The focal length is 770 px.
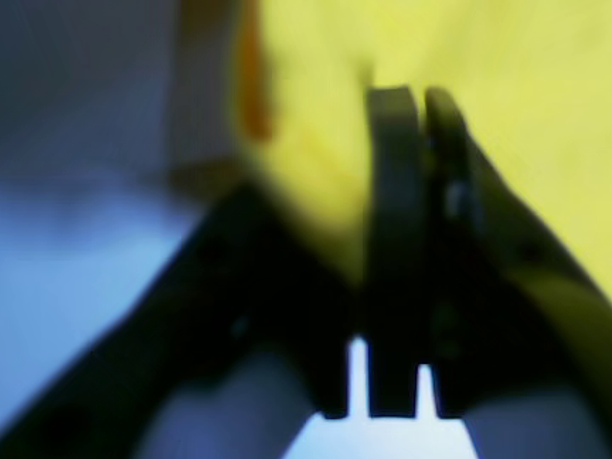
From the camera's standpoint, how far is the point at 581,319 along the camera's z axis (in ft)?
0.238

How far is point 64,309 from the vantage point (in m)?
0.140

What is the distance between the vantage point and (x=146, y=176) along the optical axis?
0.461 ft

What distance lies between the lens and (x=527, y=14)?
5.69 inches

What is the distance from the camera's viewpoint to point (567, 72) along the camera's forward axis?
0.148m

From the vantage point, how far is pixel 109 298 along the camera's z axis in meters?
0.142

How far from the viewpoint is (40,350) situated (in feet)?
0.458

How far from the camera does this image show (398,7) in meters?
0.138

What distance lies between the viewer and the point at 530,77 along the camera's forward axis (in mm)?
147
